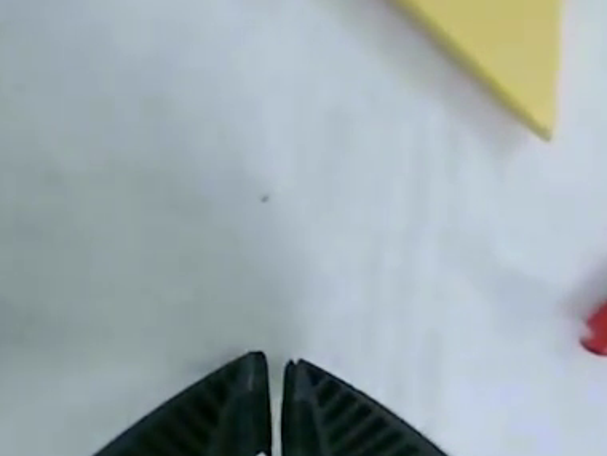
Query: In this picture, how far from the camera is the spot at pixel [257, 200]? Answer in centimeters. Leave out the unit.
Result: 11.4
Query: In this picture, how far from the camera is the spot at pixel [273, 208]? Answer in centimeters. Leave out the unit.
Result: 11.5
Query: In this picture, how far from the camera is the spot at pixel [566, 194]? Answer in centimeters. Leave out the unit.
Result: 11.4
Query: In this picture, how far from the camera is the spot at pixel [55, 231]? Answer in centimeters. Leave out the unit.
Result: 11.6
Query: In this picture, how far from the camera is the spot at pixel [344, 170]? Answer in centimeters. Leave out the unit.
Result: 11.3
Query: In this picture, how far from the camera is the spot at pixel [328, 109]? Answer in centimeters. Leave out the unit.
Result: 11.0
